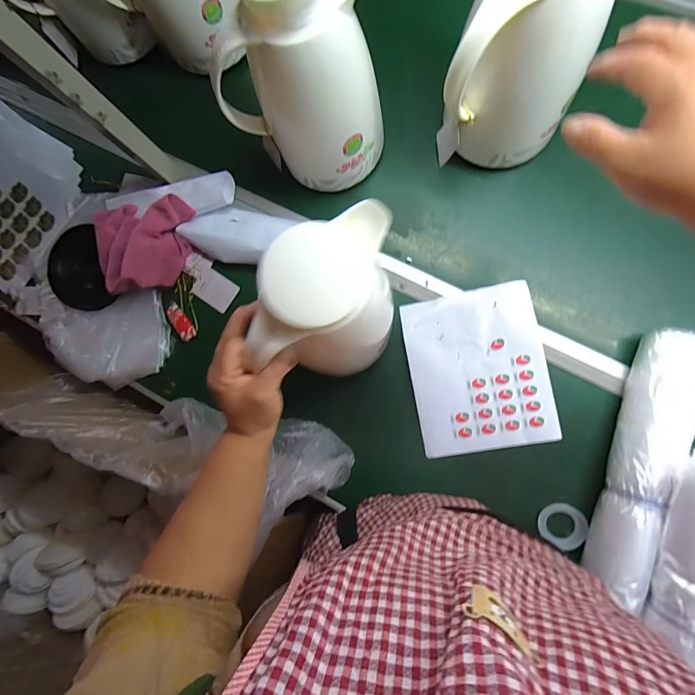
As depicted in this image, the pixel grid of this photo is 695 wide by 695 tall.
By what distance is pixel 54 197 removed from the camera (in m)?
0.646

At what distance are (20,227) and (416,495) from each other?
0.818 m

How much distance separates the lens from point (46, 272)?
623 millimetres

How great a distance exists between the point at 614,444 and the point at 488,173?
42.4 cm

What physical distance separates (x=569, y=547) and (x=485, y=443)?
0.558 ft

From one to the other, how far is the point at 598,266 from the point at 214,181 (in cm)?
58.3

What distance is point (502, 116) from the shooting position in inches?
18.19

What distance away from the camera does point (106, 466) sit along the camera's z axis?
47.0 cm

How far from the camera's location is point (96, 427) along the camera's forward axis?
1.798 ft

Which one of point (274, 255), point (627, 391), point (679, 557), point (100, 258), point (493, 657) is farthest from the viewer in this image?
point (100, 258)

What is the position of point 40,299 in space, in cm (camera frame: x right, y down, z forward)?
(-53.2, -8.3, 62.9)

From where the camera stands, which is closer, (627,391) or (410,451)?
(627,391)

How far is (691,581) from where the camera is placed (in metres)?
0.407

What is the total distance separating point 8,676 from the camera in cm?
63.1

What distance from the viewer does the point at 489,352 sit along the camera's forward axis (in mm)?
527

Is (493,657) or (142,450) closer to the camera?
(493,657)

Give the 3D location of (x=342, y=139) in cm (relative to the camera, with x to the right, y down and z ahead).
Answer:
(-0.7, -27.4, 47.9)

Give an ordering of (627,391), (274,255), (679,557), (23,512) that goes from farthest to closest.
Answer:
(23,512) > (627,391) > (679,557) > (274,255)

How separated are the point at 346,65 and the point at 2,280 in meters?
0.703

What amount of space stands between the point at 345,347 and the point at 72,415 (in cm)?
46.4

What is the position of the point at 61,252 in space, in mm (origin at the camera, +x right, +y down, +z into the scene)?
(-486, -162, 617)

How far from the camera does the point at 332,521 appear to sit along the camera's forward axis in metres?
0.527

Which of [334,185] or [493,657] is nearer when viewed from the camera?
[493,657]
